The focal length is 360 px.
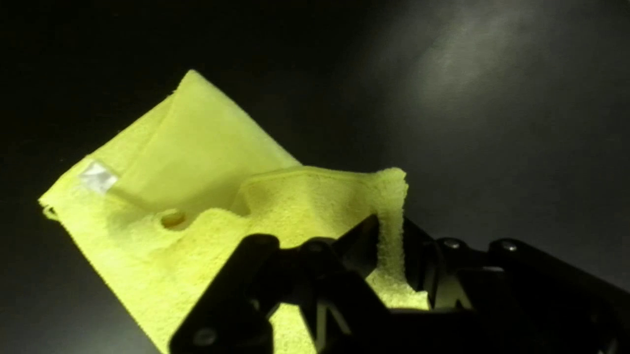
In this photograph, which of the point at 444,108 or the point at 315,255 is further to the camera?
the point at 444,108

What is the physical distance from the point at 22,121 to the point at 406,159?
0.998ft

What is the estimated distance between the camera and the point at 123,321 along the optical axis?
276mm

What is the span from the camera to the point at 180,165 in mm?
271

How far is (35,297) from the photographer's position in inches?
10.97

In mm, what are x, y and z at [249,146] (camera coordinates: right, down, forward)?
(-50, -24, 268)

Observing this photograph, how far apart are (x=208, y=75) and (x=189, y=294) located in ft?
0.54

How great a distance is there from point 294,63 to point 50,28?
200 mm

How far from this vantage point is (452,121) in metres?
0.28

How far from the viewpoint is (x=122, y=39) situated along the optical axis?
0.29m

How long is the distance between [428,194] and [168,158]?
0.20m

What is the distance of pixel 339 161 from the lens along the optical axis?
279mm

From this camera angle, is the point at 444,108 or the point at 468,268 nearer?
the point at 468,268

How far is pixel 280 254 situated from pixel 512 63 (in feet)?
0.84

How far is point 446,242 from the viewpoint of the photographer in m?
0.13

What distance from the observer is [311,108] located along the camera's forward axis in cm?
28.3

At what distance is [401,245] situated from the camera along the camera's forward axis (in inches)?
6.10

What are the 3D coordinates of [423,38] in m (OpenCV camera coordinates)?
(0.084, -0.111, 0.284)

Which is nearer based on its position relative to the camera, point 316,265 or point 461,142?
point 316,265

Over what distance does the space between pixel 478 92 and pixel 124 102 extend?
0.28 m

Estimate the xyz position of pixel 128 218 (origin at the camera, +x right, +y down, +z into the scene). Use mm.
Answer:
(-135, 28, 260)
